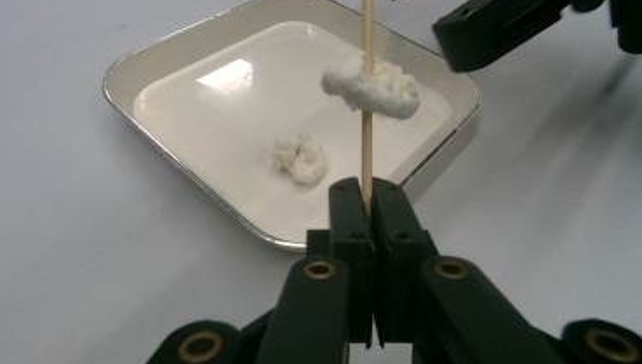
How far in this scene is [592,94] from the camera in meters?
0.24

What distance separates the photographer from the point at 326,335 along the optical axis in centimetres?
5.3

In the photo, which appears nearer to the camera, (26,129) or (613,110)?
(26,129)

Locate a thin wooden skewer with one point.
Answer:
(367, 110)

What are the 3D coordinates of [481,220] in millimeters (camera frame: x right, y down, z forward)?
(73, 17, 170)

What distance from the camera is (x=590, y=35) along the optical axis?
0.937 feet

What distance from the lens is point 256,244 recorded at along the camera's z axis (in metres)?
0.15

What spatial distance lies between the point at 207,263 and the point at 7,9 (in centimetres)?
22.9

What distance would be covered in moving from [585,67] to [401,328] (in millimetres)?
271

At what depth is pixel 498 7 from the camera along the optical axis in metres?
0.12

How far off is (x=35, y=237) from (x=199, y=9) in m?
0.18

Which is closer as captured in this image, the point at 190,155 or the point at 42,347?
the point at 42,347

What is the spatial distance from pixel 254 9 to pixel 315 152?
0.12 metres

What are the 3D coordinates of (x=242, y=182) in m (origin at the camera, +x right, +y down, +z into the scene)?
(-0.035, 0.000, 0.170)

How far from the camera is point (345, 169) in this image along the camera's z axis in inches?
7.07

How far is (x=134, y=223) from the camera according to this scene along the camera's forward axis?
15.5cm

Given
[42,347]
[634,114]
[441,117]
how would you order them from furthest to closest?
[634,114], [441,117], [42,347]

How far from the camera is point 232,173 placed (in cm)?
17.2
